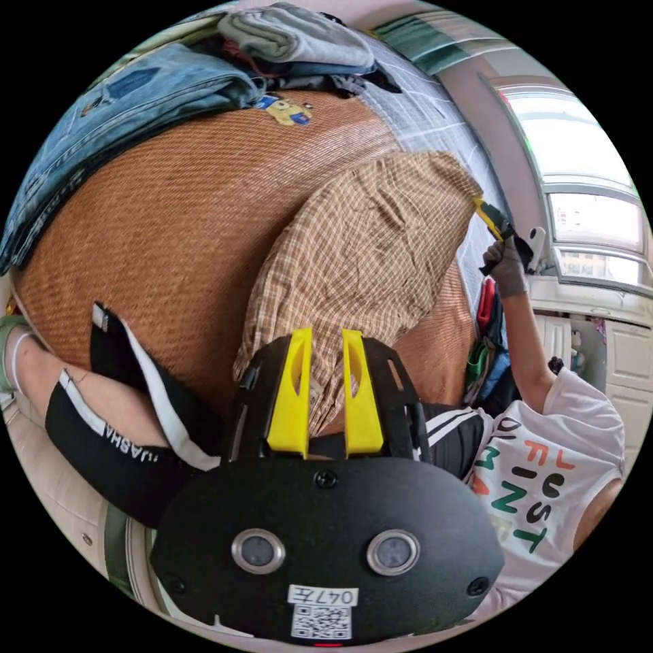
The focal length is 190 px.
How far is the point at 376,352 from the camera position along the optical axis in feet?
0.332

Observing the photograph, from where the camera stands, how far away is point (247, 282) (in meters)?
0.193

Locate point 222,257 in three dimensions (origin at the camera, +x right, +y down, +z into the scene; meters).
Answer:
(-0.110, -0.077, 0.173)

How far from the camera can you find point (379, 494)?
0.134 feet

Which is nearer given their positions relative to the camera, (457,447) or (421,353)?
(457,447)

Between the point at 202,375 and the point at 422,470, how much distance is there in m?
0.211

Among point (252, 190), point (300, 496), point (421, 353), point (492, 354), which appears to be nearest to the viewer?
point (300, 496)

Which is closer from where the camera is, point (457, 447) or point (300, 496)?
point (300, 496)

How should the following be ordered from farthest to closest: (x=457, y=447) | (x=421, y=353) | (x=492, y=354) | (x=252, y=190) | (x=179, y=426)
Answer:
1. (x=492, y=354)
2. (x=421, y=353)
3. (x=457, y=447)
4. (x=252, y=190)
5. (x=179, y=426)

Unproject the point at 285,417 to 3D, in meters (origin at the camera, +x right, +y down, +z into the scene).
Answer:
(-0.017, 0.034, 0.070)

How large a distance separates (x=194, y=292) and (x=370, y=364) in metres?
0.179

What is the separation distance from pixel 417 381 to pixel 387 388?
408 mm

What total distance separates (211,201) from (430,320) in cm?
47.5

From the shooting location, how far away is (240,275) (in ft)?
0.615

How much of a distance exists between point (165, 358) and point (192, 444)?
0.089 meters

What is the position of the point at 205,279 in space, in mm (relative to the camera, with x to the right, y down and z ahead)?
(-124, -52, 167)

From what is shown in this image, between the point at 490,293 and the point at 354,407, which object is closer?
the point at 354,407

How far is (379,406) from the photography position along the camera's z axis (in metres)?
0.074

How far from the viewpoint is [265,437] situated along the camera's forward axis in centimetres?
6.2

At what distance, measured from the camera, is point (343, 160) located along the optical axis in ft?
0.755

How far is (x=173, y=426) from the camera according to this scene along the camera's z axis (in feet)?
0.402

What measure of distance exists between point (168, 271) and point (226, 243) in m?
0.067

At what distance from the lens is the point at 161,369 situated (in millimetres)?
147
